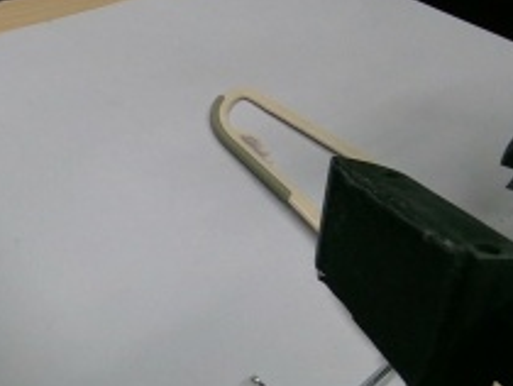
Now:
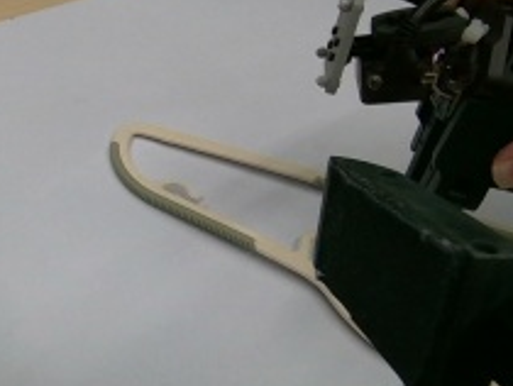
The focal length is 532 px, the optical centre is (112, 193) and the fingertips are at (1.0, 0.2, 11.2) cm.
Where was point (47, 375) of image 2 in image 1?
[82, 366]
